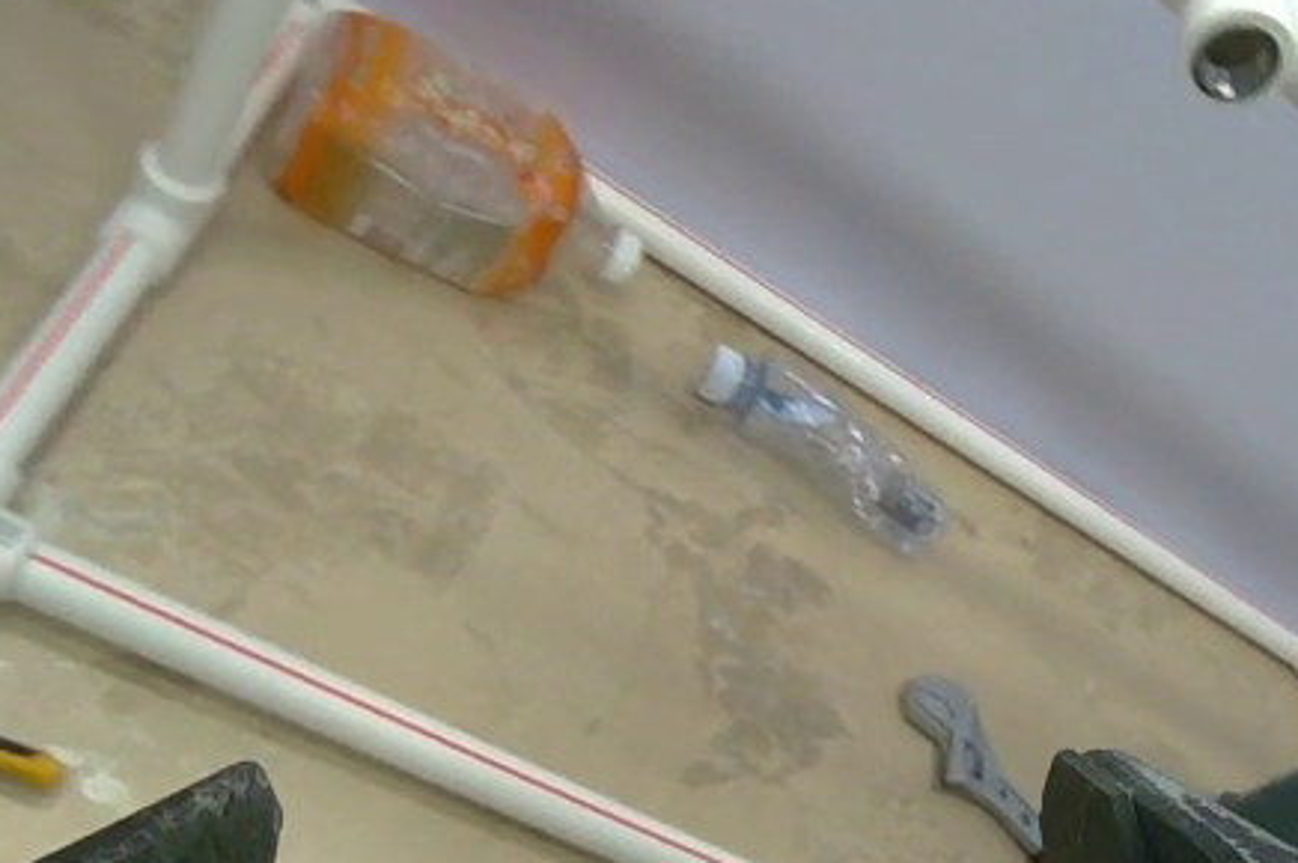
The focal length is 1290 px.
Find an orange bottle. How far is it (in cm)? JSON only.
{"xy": [421, 156], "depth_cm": 63.9}
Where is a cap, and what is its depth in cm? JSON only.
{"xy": [727, 370], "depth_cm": 74.5}
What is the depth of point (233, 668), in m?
0.507
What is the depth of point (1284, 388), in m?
0.839
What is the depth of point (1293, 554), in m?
0.958
